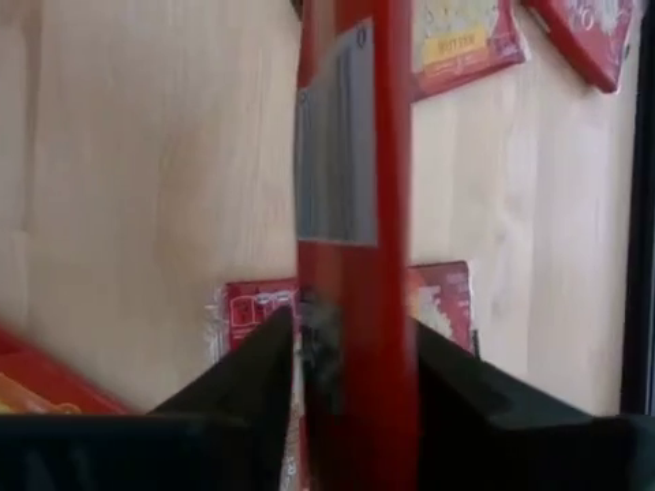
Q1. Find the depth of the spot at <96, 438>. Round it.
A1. about 3 cm

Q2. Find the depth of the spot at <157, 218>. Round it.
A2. about 18 cm

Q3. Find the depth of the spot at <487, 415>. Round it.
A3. about 6 cm

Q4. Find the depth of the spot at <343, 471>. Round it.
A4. about 7 cm

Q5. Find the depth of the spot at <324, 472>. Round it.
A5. about 8 cm

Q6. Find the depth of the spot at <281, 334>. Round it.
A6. about 9 cm

